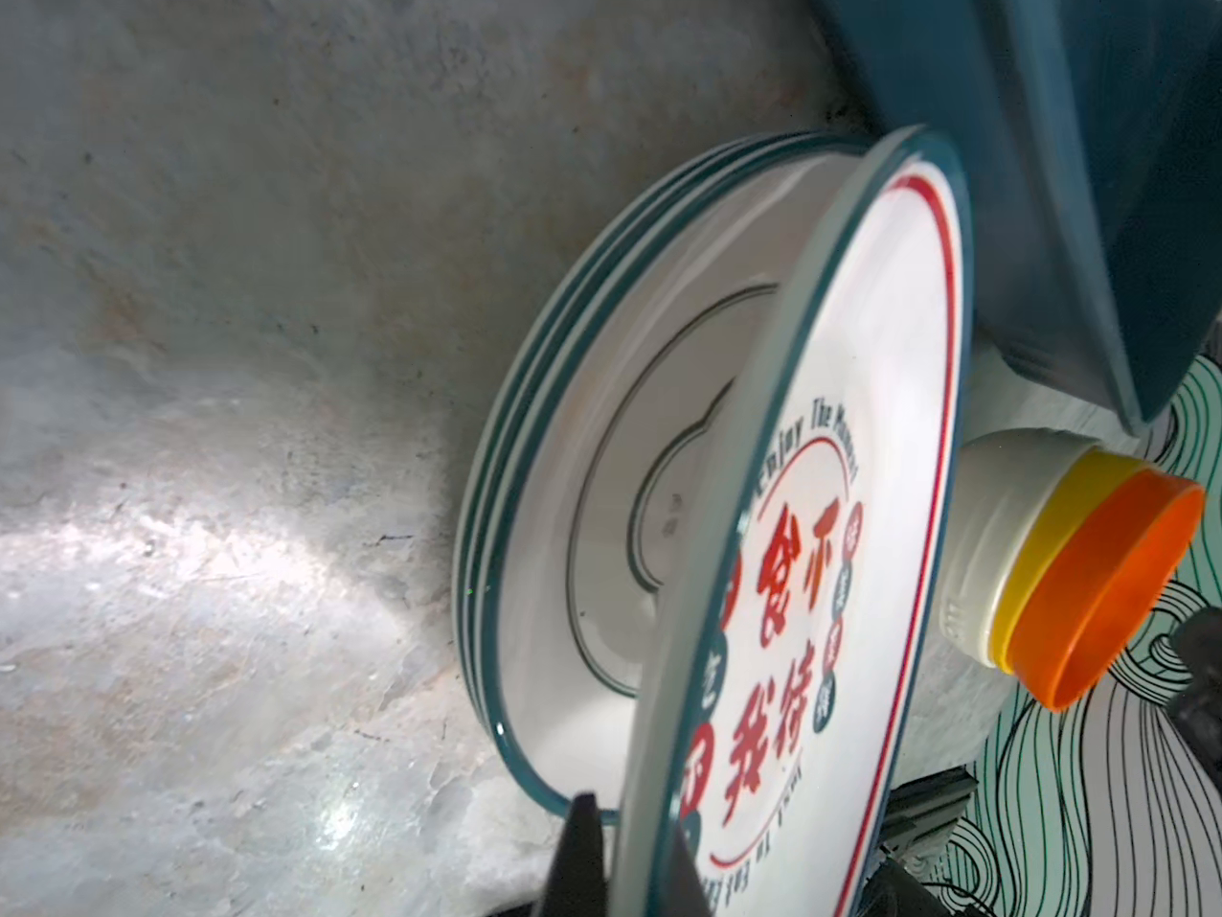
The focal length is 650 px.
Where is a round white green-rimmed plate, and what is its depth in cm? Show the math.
Position in the image: (751, 214)
Edge pixels: (501, 752), (723, 157)
Apparent size = √((723 - 501)² + (752 - 157)²) = 635 px
True size ≈ 13.5 cm
Distance = focal length · true size / apparent size = 650 · 13.5 / 635 = 13.8 cm
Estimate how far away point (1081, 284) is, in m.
0.195
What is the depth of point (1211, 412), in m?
0.680
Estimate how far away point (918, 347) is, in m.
0.161
